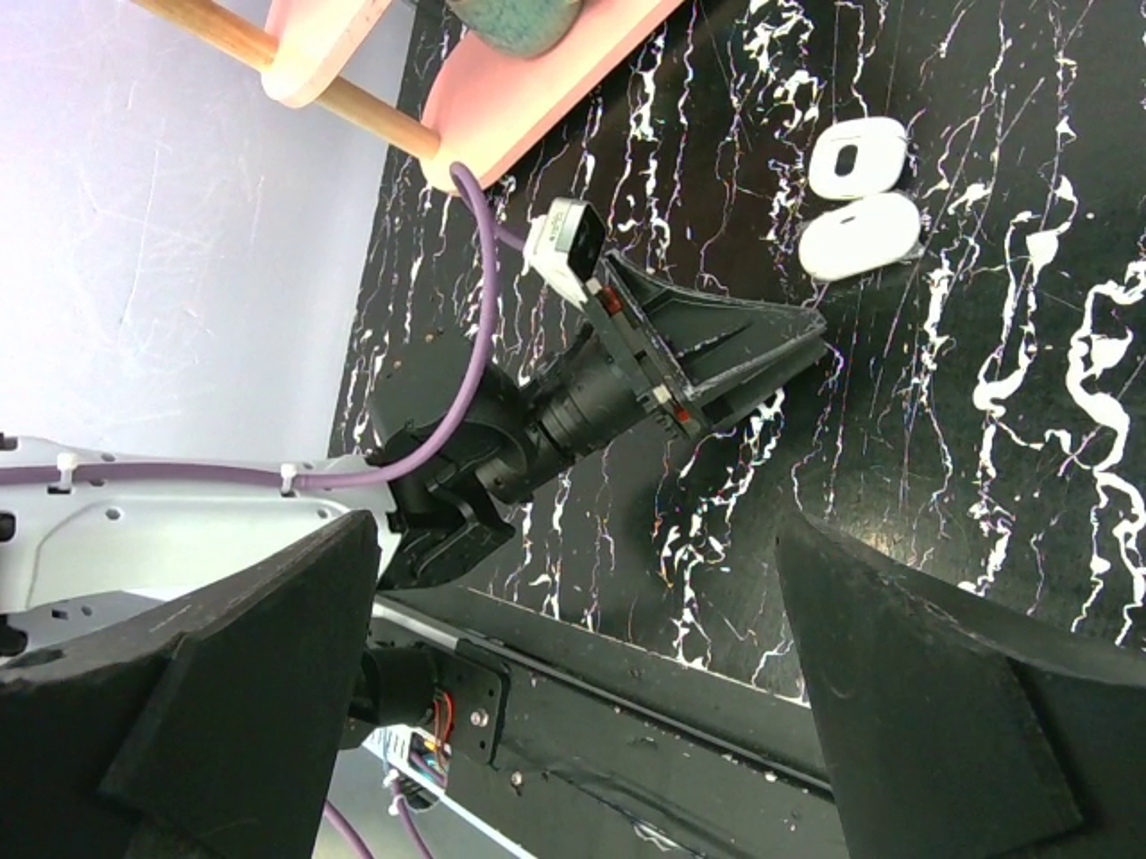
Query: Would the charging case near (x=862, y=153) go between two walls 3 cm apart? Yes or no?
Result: no
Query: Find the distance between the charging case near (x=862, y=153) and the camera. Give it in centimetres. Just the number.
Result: 39.3
